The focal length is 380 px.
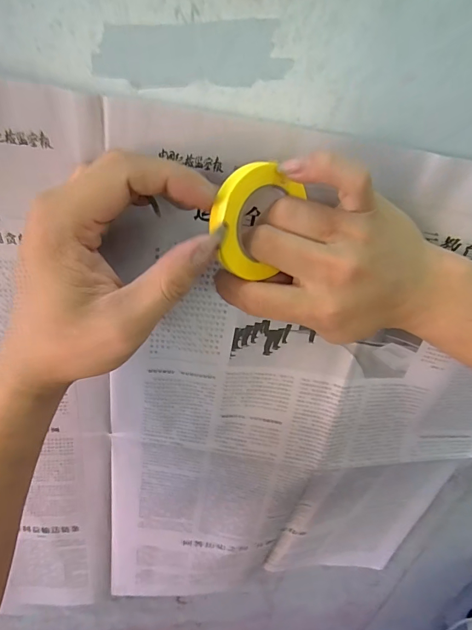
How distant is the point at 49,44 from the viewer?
189 millimetres

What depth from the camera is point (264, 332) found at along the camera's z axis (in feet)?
0.969

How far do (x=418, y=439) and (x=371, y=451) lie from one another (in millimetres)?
53

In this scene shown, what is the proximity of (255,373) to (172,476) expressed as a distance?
0.459 ft

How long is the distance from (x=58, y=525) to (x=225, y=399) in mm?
224

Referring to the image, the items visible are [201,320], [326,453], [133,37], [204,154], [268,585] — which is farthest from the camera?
[268,585]

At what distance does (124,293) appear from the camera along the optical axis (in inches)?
7.10

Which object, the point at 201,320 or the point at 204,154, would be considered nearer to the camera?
the point at 204,154

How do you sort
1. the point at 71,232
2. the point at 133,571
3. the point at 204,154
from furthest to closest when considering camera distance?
the point at 133,571 → the point at 204,154 → the point at 71,232

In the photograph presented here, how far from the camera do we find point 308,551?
1.665 ft

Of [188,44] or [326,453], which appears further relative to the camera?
[326,453]

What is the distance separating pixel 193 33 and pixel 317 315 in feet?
0.524

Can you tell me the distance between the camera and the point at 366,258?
0.213 meters

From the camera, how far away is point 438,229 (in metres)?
0.263

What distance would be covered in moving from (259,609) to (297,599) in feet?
0.222

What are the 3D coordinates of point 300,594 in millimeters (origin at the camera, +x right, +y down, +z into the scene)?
(100, 429, 586)

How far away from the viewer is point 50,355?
0.184m

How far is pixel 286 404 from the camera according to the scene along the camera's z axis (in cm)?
32.9

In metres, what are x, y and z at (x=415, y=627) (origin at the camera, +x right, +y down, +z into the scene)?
(0.338, 0.588, 0.719)

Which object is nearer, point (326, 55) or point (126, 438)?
point (326, 55)

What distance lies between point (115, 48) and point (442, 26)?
6.75 inches

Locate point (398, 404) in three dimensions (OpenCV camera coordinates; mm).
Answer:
(147, 81, 346)

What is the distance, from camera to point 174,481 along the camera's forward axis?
1.208 ft
